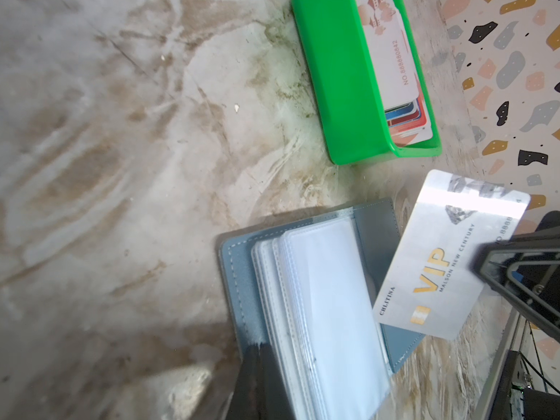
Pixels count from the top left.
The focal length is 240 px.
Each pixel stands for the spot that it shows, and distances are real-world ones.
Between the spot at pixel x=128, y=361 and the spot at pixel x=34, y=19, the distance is 10 cm.
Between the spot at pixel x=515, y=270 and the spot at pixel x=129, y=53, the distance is 20 cm.
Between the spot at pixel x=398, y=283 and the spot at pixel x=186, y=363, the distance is 11 cm.
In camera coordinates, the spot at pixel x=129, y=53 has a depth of 9 cm.
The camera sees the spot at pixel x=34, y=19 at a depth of 7 cm.
